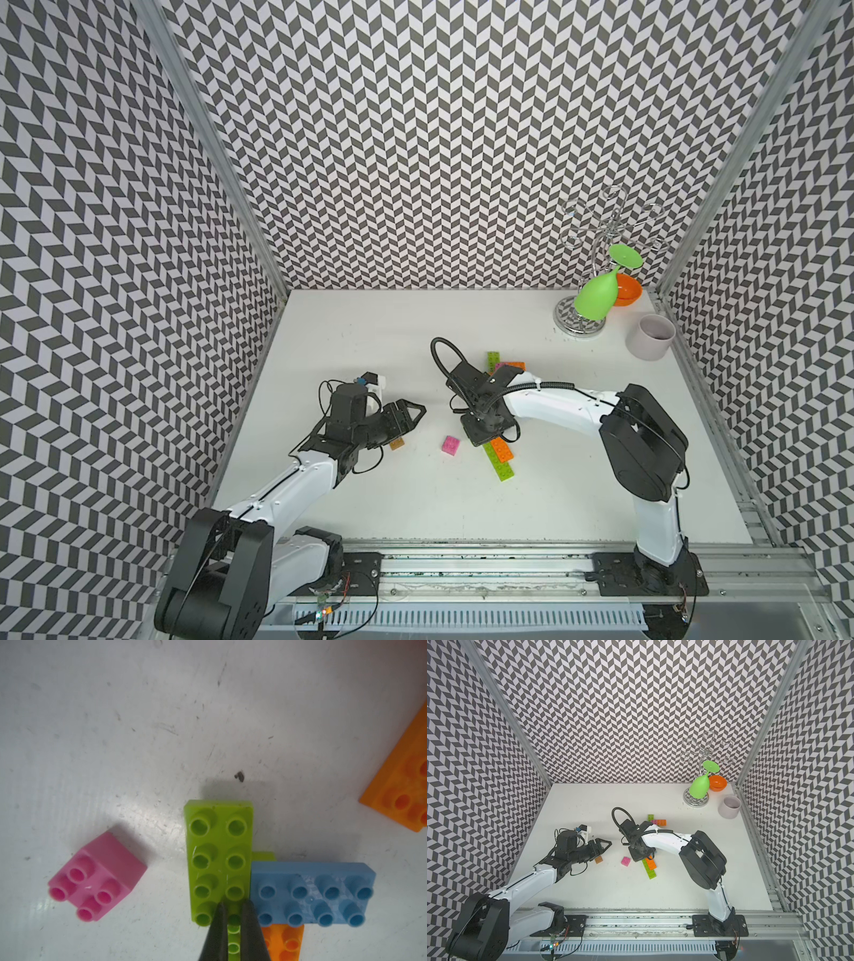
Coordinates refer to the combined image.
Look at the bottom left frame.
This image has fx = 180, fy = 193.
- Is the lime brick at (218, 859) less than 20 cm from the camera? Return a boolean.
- True
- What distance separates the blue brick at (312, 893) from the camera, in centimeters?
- ~8.8 cm.
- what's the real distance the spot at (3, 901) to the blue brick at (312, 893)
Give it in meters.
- ~0.188 m.
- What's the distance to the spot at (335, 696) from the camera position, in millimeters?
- ~82 mm.
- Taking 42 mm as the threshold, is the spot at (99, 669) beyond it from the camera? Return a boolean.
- True
